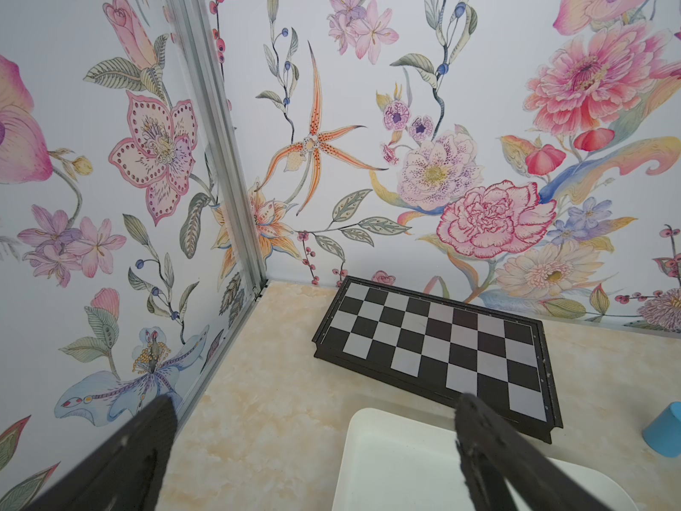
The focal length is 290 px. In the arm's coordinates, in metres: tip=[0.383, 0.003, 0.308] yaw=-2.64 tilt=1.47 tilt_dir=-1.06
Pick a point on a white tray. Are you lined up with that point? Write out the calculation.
White tray: pixel (401, 471)
Spot straight below the gripper: below the picture
Gap right in the picture ≈ 0.075 m
Gap up in the picture ≈ 0.095 m
Picture right, in the arm's axes = (cos(yaw), sin(yaw)) = (cos(-2.64), sin(-2.64)) = (-0.877, -0.481)
Picture up, in the arm's axes = (-sin(yaw), cos(yaw)) = (0.481, -0.877)
Move = gap right × picture right + gap up × picture up = 0.075 × (-0.877, -0.481) + 0.095 × (0.481, -0.877) = (-0.020, -0.119) m
Goal = tip + move = (0.383, 0.003) + (-0.020, -0.119) = (0.363, -0.116) m
Length of the move = √((-0.020)² + (-0.119)²) = 0.121 m
Lined up (within 0.02 m)? 0.121 ≥ 0.02, so no
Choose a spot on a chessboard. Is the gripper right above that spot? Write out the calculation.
Chessboard: pixel (438, 346)
Spot straight below the gripper: below the picture
Gap right in the picture ≈ 0.157 m
Gap up in the picture ≈ 0.225 m
Picture right, in the arm's axes = (cos(yaw), sin(yaw)) = (cos(-2.64), sin(-2.64)) = (-0.877, -0.481)
Picture up, in the arm's axes = (-sin(yaw), cos(yaw)) = (0.481, -0.877)
Move = gap right × picture right + gap up × picture up = 0.157 × (-0.877, -0.481) + 0.225 × (0.481, -0.877) = (-0.029, -0.273) m
Goal = tip + move = (0.383, 0.003) + (-0.029, -0.273) = (0.354, -0.270) m
Length of the move = √((-0.029)² + (-0.273)²) = 0.275 m
Lined up (within 0.02 m)? 0.275 ≥ 0.02, so no
